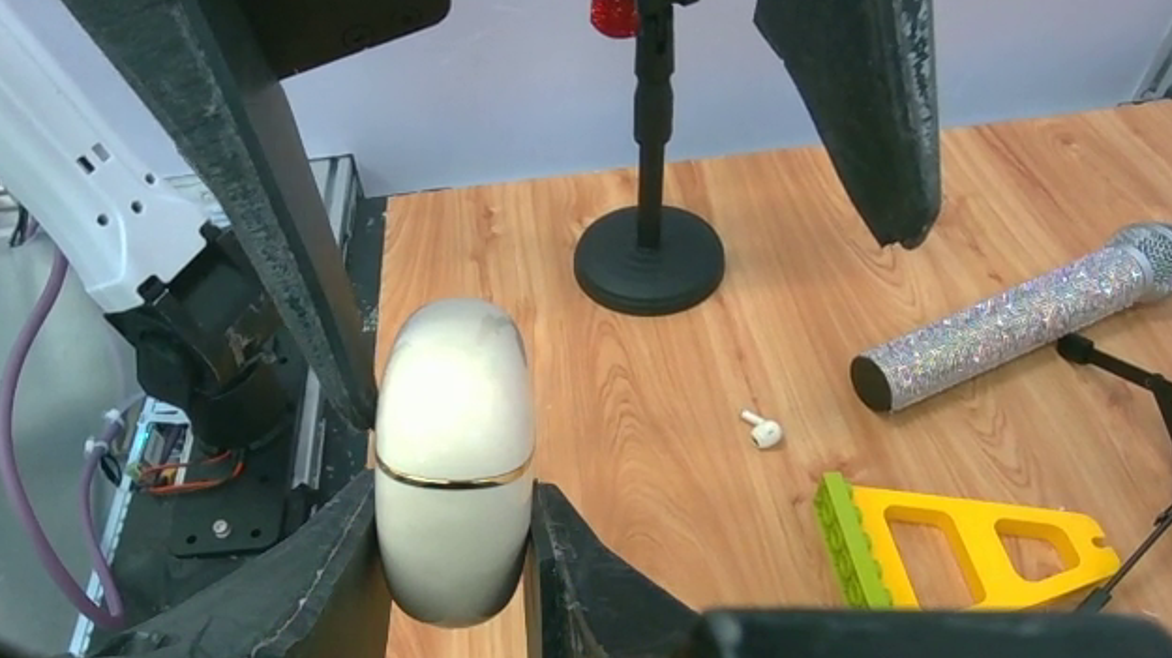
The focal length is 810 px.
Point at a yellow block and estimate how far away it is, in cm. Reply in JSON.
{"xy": [976, 520], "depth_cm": 42.5}
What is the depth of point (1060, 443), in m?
0.47
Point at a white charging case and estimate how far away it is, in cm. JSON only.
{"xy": [456, 432], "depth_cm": 10.2}
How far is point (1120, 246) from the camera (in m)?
0.50
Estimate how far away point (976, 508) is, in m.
0.43
